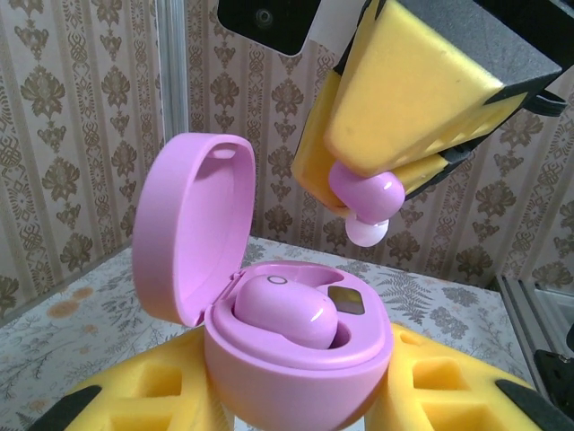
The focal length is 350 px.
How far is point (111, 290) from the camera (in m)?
0.568
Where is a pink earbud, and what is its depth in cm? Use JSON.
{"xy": [275, 304], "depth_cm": 7.2}
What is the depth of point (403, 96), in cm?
8.1
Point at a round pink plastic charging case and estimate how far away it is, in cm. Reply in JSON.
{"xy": [280, 383], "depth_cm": 6.3}
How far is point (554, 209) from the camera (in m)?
0.622
